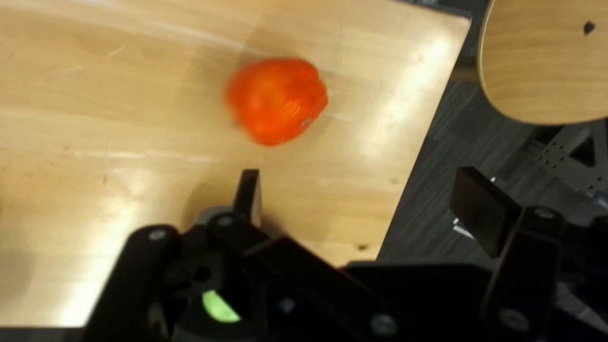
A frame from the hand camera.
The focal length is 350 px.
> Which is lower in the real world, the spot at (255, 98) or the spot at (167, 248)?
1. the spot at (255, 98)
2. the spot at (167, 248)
1.
